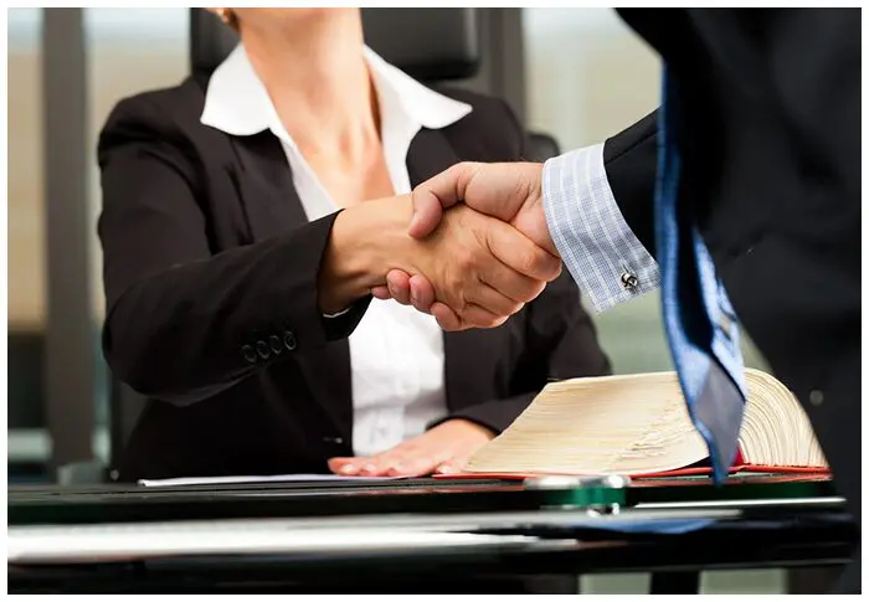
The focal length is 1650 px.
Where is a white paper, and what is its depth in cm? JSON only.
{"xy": [261, 479], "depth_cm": 146.9}
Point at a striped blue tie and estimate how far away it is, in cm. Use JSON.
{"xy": [697, 308], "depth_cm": 116.6}
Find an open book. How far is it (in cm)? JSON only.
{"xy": [643, 431], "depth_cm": 138.6}
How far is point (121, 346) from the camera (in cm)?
198.3
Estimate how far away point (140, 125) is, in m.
2.071
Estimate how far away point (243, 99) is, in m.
2.019
